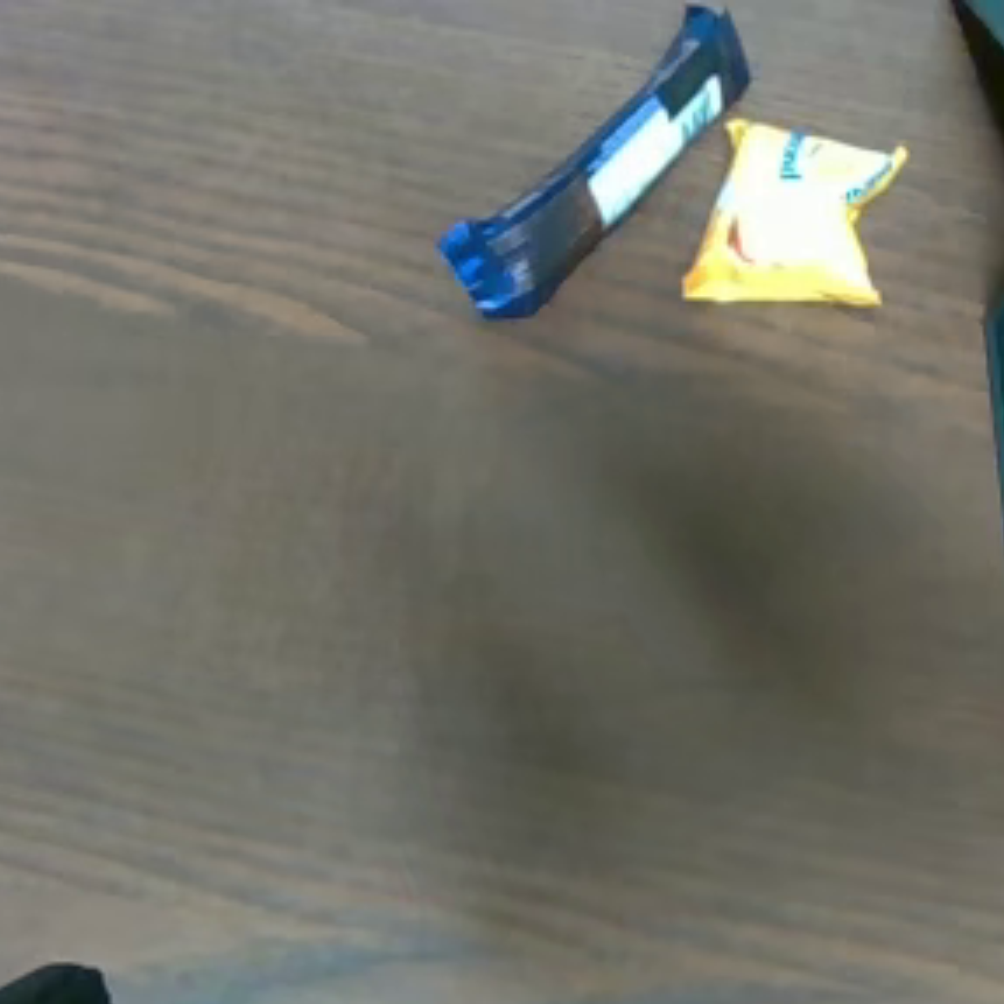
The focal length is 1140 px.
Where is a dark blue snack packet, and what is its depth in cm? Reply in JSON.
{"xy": [508, 250], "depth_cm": 35.4}
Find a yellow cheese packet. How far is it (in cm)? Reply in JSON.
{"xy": [781, 250], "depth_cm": 36.5}
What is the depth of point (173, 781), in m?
0.31
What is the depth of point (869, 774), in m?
0.33
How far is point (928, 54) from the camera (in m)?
0.43
